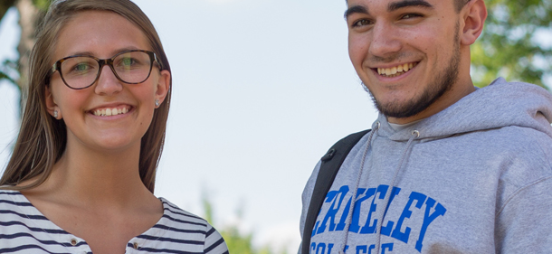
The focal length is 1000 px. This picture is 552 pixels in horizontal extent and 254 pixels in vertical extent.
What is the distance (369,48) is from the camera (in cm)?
239

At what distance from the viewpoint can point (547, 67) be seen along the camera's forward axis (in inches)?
607

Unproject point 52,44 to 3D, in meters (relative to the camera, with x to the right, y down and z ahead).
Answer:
(-0.62, -0.23, 2.74)

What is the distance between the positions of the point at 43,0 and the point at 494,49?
8.70 metres

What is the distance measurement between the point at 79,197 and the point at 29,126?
0.29 metres

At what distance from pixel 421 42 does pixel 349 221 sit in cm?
46

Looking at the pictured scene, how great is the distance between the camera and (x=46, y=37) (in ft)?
9.08

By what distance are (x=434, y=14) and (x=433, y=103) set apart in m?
0.23

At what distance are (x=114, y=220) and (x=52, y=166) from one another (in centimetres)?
25

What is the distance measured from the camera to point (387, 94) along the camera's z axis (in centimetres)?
242

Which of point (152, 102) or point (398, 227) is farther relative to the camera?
point (152, 102)

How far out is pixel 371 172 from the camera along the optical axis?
8.25ft

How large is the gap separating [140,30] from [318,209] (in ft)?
2.32

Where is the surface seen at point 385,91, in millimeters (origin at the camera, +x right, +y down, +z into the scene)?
(263, -85, 2421)

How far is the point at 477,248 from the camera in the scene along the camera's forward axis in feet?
6.93

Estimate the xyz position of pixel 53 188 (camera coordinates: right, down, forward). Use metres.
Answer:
(-0.62, 0.17, 2.76)

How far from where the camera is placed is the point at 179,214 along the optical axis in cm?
285

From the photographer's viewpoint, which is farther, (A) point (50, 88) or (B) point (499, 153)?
(A) point (50, 88)

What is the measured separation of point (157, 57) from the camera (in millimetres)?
2791

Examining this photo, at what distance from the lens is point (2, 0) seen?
20.7ft

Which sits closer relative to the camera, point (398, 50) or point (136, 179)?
point (398, 50)
